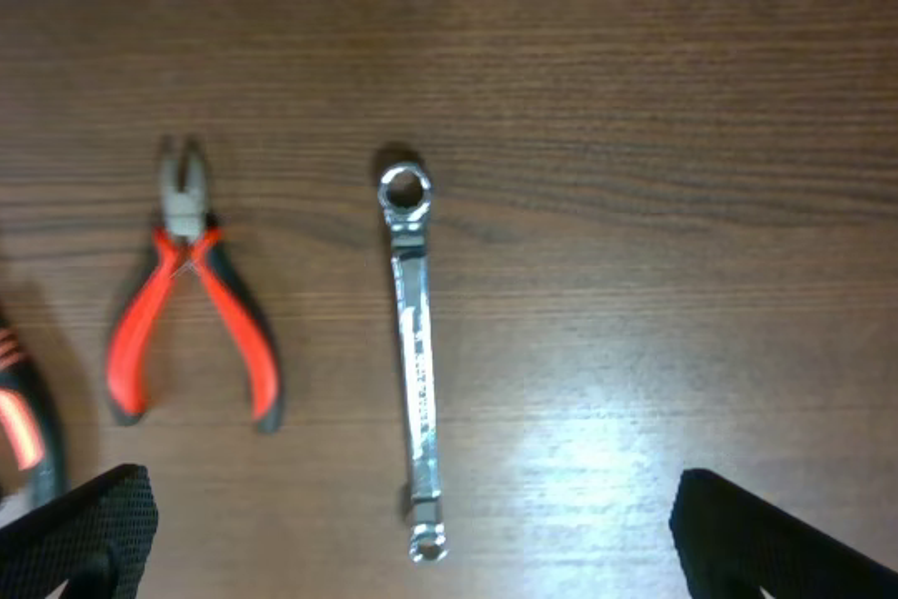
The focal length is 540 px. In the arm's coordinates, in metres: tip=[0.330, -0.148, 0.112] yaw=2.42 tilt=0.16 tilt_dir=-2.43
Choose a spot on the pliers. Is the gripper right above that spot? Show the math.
Pliers: pixel (187, 238)
Spot straight below the gripper: (407, 306)
Offset right in the picture: about -0.079 m
Offset up in the picture: about 0.026 m
Picture right, in the arm's axes = (cos(yaw), sin(yaw)) = (cos(2.42), sin(2.42)) = (-0.751, 0.661)
Picture up, in the arm's axes = (-sin(yaw), cos(yaw)) = (-0.661, -0.751)
Move = offset right * picture right + offset up * picture up = -0.079 * (-0.751, 0.661) + 0.026 * (-0.661, -0.751) = (0.042, -0.072) m
New position = tip + move = (0.330, -0.148) + (0.042, -0.072) = (0.372, -0.220) m
Length of the move = sqrt(0.042^2 + (-0.072)^2) = 0.083 m
Lined up (within 0.02 m)? 0.083 >= 0.02, so no
